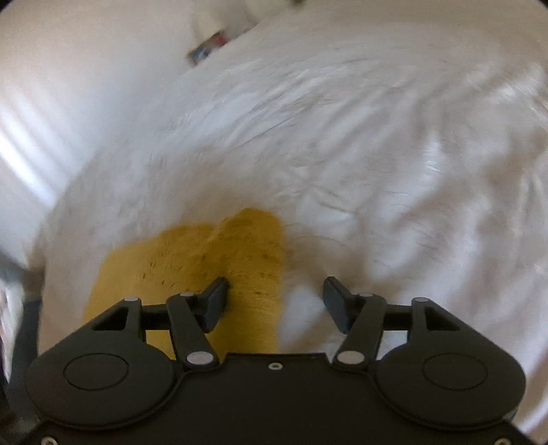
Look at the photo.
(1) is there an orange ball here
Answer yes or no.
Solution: no
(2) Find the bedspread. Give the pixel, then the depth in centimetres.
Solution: column 377, row 154, 19.1 cm
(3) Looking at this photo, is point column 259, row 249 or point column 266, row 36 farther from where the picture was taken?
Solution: point column 266, row 36
